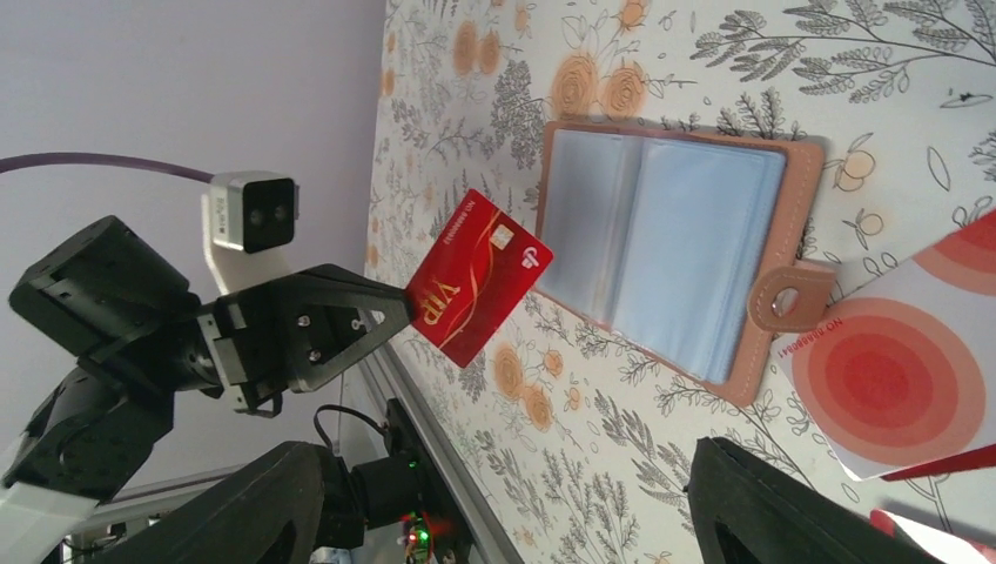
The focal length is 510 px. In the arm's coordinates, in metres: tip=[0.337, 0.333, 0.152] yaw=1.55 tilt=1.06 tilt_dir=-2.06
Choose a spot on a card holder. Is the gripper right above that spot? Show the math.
Card holder: pixel (675, 208)
Going straight down, the gripper lands at: (870, 375)
Error right in the picture ≈ -0.070 m
Error up in the picture ≈ 0.062 m
Picture right, in the arm's axes = (cos(yaw), sin(yaw)) = (cos(1.55), sin(1.55)) = (0.021, 1.000)
Picture up, in the arm's axes = (-sin(yaw), cos(yaw)) = (-1.000, 0.021)
Move = error right × picture right + error up × picture up = -0.070 × (0.021, 1.000) + 0.062 × (-1.000, 0.021) = (-0.063, -0.069) m
New position = tip + move = (0.337, 0.333) + (-0.063, -0.069) = (0.274, 0.264) m
Length of the move = √((-0.063)² + (-0.069)²) = 0.093 m
Lined up (within 0.02 m)? 0.093 ≥ 0.02, so no
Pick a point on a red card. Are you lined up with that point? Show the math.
Red card: pixel (485, 263)
Going straight down, the gripper lands at: (870, 375)
Error right in the picture ≈ -0.141 m
Error up in the picture ≈ 0.039 m
Picture right, in the arm's axes = (cos(yaw), sin(yaw)) = (cos(1.55), sin(1.55)) = (0.021, 1.000)
Picture up, in the arm's axes = (-sin(yaw), cos(yaw)) = (-1.000, 0.021)
Move = error right × picture right + error up × picture up = -0.141 × (0.021, 1.000) + 0.039 × (-1.000, 0.021) = (-0.042, -0.140) m
New position = tip + move = (0.337, 0.333) + (-0.042, -0.140) = (0.295, 0.193) m
Length of the move = √((-0.042)² + (-0.140)²) = 0.146 m
Lined up (within 0.02 m)? 0.146 ≥ 0.02, so no
